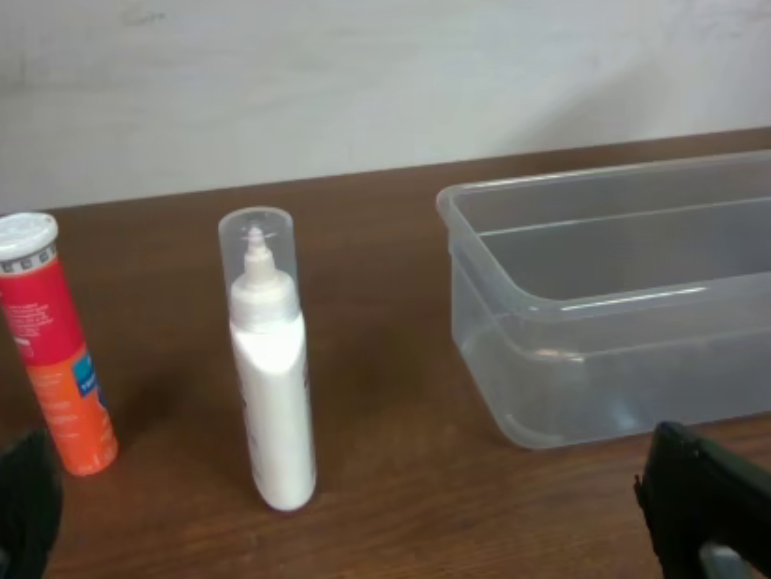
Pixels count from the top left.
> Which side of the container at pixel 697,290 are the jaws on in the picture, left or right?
Left.
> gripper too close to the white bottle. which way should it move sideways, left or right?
Right.
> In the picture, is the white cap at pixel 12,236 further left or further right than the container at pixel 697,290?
Left.
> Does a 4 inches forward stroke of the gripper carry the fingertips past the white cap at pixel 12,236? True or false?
False.
